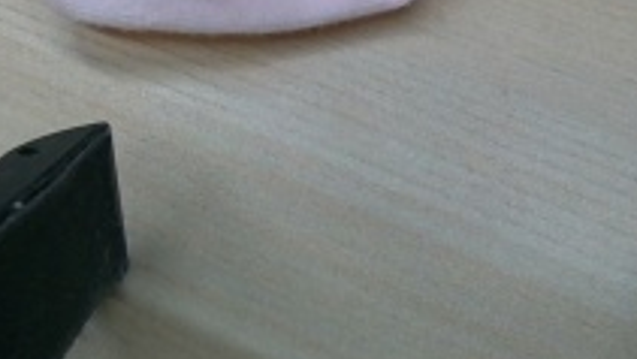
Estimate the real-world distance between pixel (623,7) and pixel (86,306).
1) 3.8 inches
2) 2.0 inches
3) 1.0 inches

1

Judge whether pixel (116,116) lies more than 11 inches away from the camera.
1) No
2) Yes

1

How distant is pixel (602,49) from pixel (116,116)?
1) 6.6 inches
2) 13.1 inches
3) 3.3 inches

3

